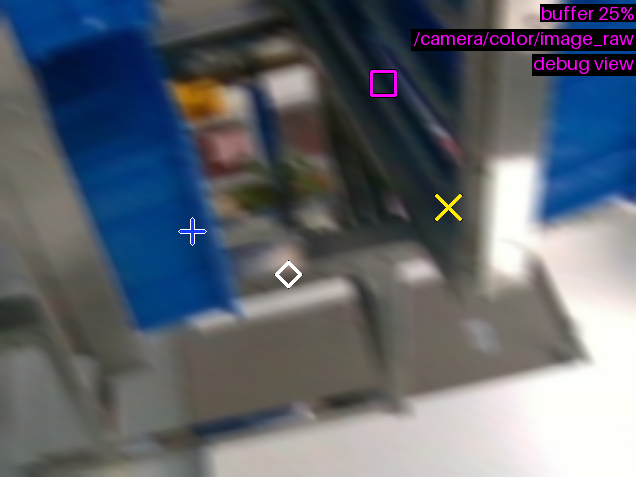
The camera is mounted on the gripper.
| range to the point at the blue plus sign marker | 1.2 m |
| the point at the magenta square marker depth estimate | 1.6 m |
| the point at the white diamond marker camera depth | 1.5 m |
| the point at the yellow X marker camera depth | 1.5 m |
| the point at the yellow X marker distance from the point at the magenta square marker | 0.3 m |
